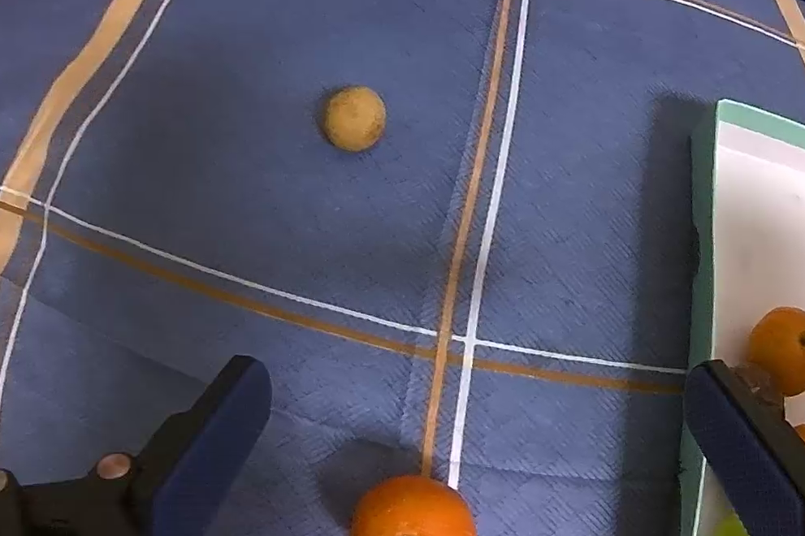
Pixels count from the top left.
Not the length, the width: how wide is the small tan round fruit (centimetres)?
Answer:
2.7
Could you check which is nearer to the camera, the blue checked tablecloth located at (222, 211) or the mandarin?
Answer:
mandarin
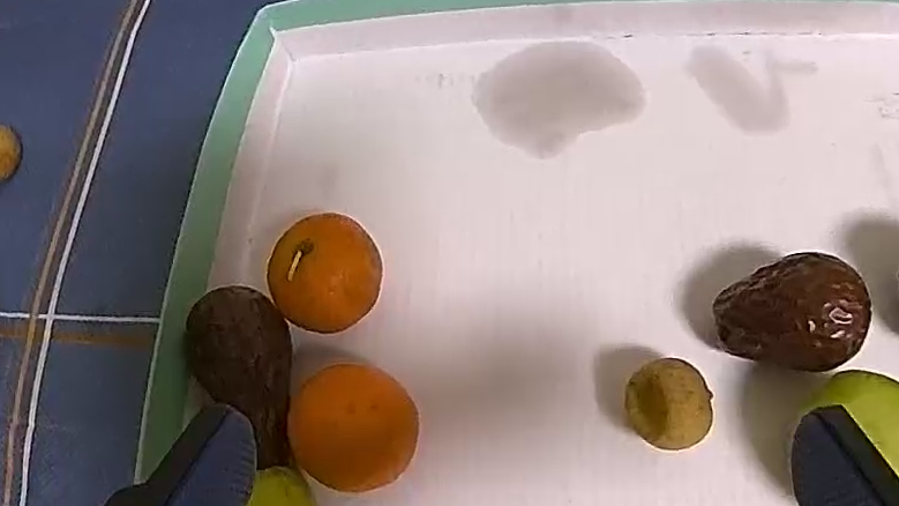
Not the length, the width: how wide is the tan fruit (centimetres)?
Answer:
2.4
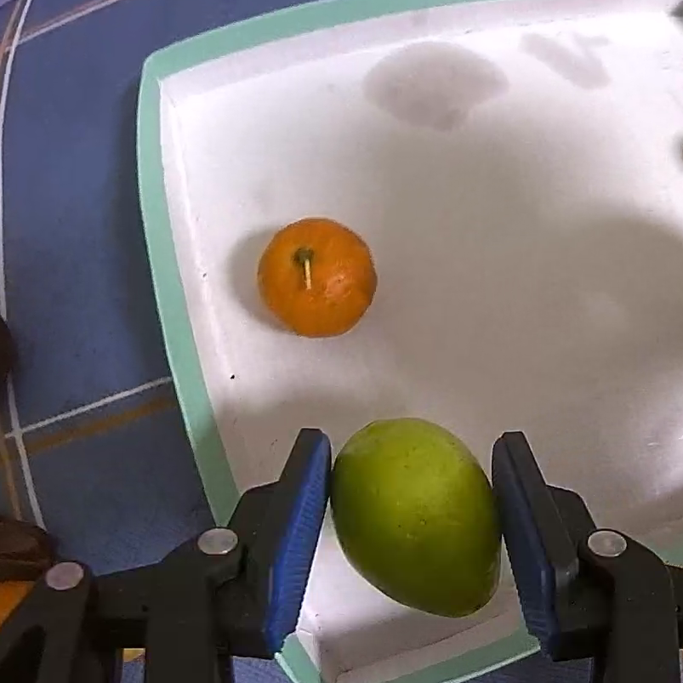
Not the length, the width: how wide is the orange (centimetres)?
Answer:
3.5
